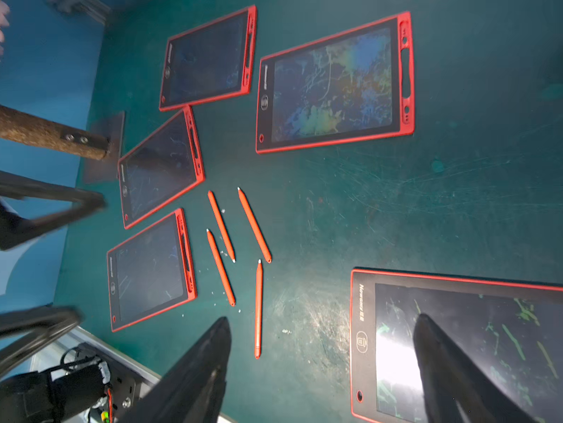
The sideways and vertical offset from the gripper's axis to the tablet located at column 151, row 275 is 30 centimeters left and 22 centimeters down.
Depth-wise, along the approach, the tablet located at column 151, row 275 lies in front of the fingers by 26 centimeters.
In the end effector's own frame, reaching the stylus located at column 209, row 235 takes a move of 17 centimeters left, 13 centimeters down and 25 centimeters forward.
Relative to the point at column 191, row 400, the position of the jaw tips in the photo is higher.
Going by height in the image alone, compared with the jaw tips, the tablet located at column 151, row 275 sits higher.
